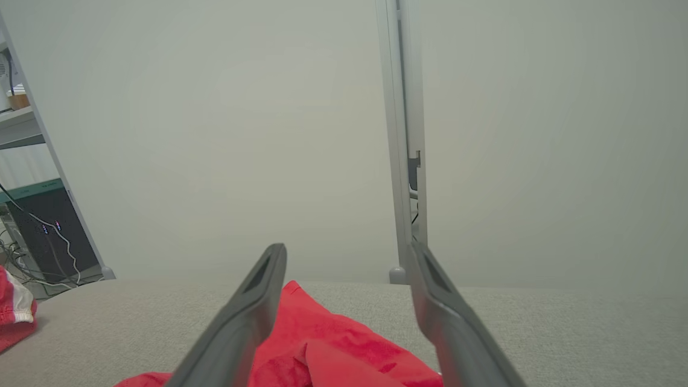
Q: What depth does the camera see the spot at (578, 67) at (inches)?
A: 20.0 inches
Q: Which has the larger distance to the camera, the spot at (623, 309) or the spot at (143, 236)?
A: the spot at (143, 236)
Q: From this vantage point, how far off is the spot at (396, 238) (inches)?
A: 26.0 inches
Q: I want to know how far the spot at (551, 283) is from the camera. [inches]
A: 23.5 inches
Q: How far apart, point to point, are the spot at (438, 77) and the spot at (578, 67) (inches)?
A: 9.0 inches
